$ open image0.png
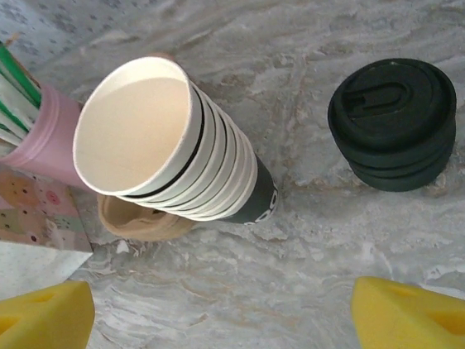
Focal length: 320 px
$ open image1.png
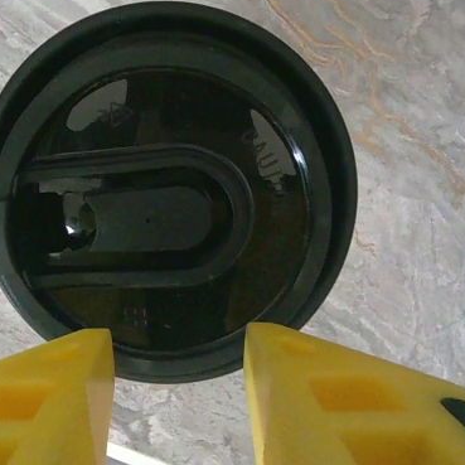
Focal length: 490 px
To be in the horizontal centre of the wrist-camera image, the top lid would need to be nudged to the right.
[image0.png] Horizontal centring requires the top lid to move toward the left.
